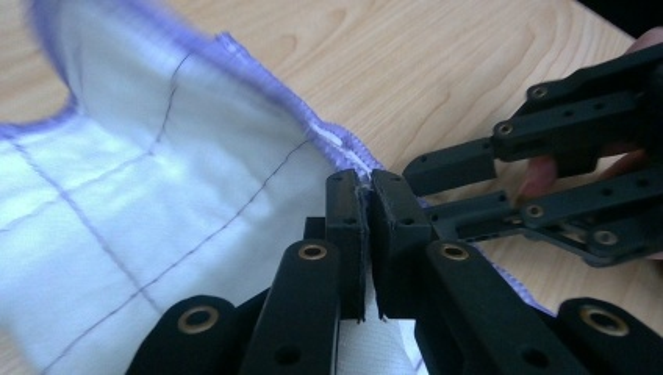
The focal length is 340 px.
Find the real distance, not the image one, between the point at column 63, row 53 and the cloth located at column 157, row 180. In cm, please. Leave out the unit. 8.0
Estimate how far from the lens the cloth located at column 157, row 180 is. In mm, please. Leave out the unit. 148
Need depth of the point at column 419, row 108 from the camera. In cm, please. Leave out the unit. 20.5
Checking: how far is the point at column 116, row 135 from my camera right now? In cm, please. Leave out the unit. 15.1
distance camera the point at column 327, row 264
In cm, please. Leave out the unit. 6.8
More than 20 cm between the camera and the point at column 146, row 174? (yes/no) no
